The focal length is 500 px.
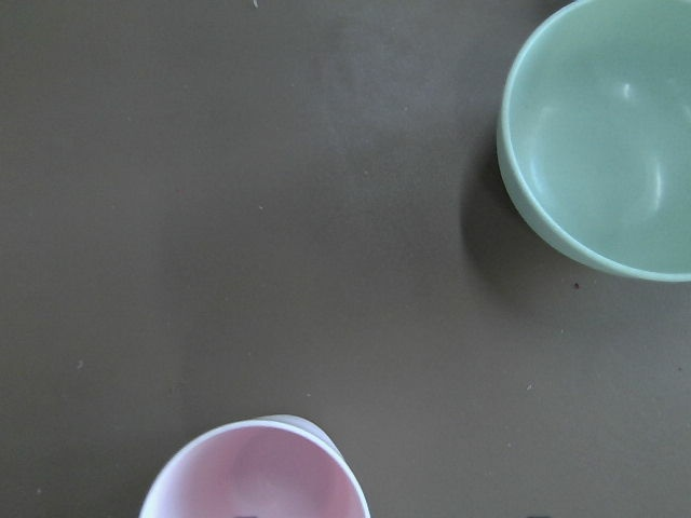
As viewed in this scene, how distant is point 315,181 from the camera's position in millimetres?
266

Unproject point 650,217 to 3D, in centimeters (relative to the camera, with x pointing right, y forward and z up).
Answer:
(15.2, 24.9, 2.0)

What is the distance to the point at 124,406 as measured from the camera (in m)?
0.246

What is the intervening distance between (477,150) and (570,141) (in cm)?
4.7

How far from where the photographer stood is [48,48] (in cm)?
27.6

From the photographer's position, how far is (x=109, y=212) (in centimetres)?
26.2

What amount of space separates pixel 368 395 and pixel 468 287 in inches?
2.94

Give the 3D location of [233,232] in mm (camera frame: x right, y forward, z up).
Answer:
(-59, 261, 13)

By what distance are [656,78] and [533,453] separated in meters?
0.195

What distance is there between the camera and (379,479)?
0.794 feet

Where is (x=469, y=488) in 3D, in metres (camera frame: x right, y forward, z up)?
(0.059, 0.242, -0.112)

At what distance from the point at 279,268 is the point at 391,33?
14.6cm

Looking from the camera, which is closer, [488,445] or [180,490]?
[180,490]

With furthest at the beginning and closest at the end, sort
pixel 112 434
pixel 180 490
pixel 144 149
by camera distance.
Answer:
pixel 144 149 → pixel 112 434 → pixel 180 490

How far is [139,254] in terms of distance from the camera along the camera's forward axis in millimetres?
258

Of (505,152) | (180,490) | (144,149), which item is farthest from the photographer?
(144,149)

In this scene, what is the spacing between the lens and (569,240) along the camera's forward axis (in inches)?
8.05

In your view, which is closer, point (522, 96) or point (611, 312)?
point (522, 96)

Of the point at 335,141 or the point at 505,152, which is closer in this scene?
the point at 505,152

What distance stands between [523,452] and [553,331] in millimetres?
62

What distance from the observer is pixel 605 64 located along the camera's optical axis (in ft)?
0.811

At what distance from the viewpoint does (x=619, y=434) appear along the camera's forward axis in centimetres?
24.7

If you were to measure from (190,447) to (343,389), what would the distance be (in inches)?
3.45
